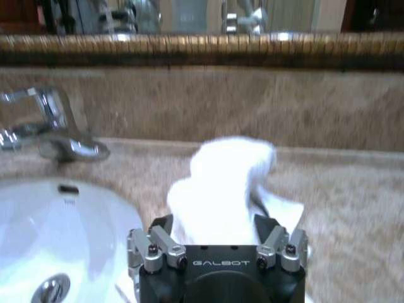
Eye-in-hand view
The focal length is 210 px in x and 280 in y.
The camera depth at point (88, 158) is 42.1 centimetres.
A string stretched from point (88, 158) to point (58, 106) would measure 9.2 centimetres.
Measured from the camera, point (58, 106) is 37.8 centimetres away.
